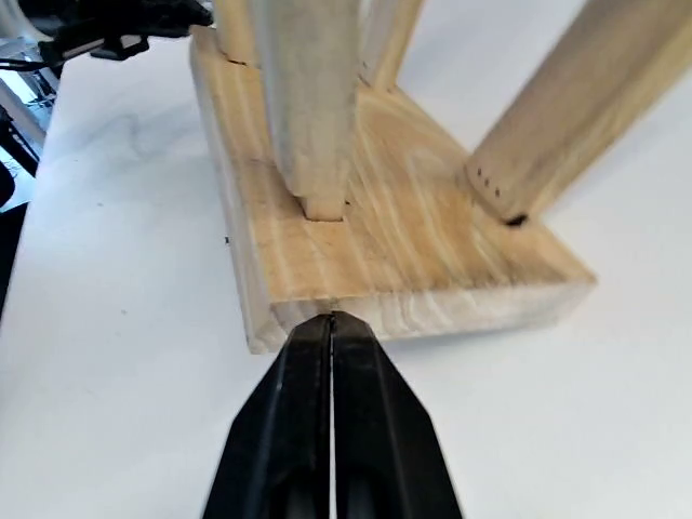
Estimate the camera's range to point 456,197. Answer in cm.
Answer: Roughly 15.5 cm.
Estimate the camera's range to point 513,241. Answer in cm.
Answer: Roughly 14.2 cm.
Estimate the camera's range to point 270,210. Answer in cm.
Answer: Roughly 12.1 cm.
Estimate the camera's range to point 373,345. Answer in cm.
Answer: Roughly 7.4 cm.
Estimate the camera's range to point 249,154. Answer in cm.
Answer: Roughly 14.2 cm.
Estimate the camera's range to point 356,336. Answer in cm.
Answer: Roughly 7.7 cm.
